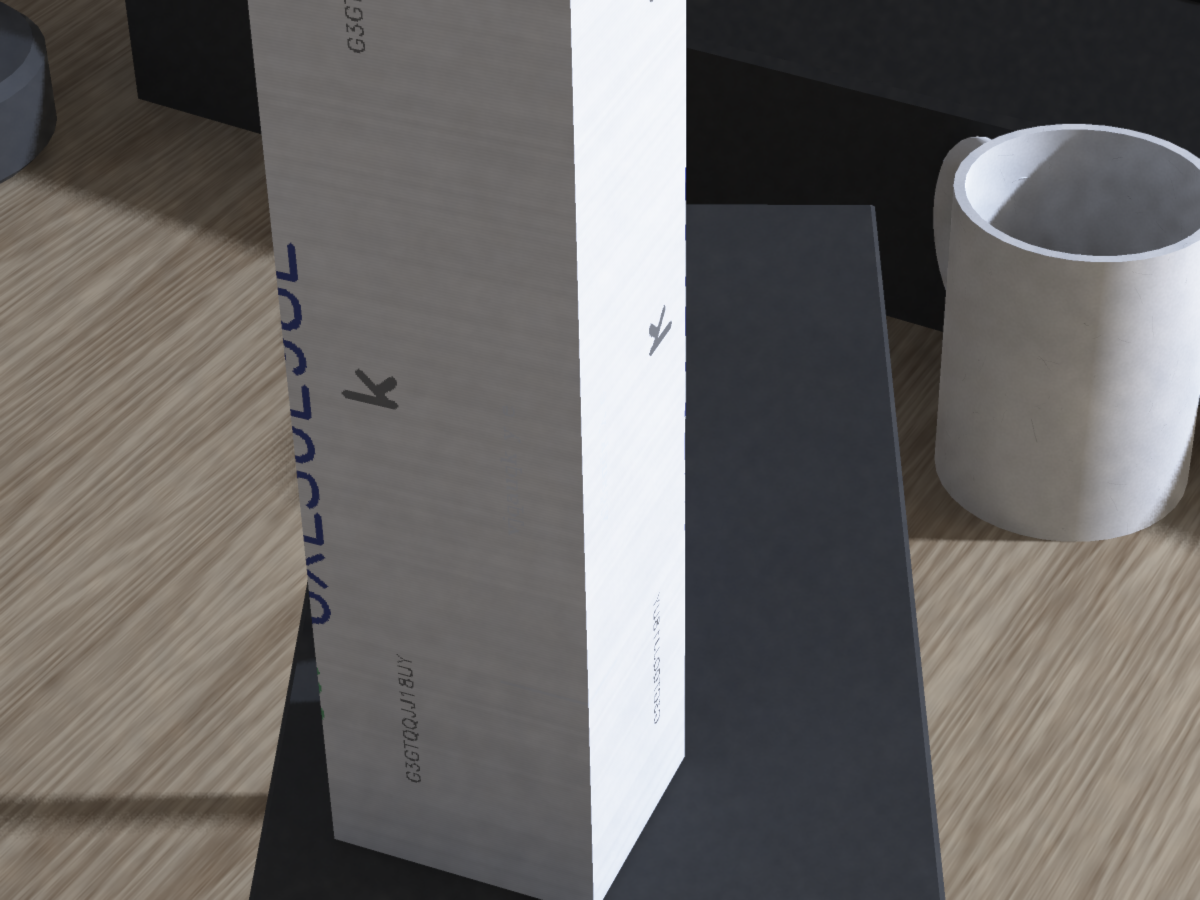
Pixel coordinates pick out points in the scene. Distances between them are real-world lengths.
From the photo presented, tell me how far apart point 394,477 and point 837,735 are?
0.351 feet

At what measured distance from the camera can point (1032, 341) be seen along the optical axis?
0.71 metres

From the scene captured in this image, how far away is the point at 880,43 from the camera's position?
38.33 inches

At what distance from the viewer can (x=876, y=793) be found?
17.36 inches

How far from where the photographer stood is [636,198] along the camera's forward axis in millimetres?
365

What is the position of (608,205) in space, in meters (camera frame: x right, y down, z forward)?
(0.001, -0.032, 0.355)

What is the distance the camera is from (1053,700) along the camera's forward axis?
2.268ft

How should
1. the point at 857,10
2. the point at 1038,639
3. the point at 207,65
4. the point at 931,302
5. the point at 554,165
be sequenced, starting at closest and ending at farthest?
the point at 554,165 → the point at 1038,639 → the point at 931,302 → the point at 207,65 → the point at 857,10

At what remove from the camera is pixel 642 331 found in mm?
379

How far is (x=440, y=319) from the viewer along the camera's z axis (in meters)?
0.36

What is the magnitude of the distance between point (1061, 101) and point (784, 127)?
16.0 cm

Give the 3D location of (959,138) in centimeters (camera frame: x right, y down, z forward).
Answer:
(10.5, -9.1, 78.8)

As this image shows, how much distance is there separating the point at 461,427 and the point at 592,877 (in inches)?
3.23

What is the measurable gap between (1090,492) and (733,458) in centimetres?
24.3

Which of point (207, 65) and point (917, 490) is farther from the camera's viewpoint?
point (207, 65)

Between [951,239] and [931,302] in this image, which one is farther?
[931,302]

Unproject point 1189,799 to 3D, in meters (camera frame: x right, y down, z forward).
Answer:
(0.144, 0.085, 0.661)

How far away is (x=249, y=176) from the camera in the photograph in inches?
35.86

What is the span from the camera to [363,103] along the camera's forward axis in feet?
1.14

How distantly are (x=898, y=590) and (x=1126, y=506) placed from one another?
27.2cm

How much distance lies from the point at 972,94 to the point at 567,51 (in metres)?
0.63

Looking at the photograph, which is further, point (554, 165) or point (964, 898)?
point (964, 898)

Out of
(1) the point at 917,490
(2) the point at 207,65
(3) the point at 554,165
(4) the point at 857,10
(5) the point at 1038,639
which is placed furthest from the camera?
(4) the point at 857,10
